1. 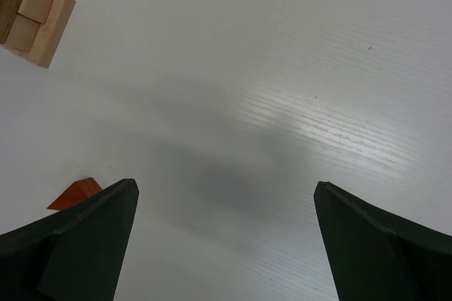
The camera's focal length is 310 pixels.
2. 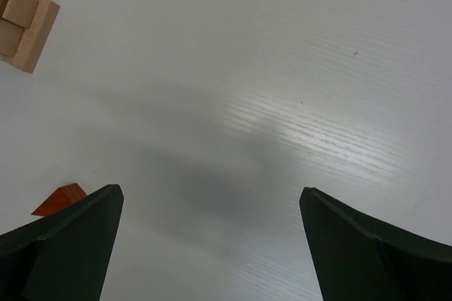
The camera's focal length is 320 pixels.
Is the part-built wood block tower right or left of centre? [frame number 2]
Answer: left
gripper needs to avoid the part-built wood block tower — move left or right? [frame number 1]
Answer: right
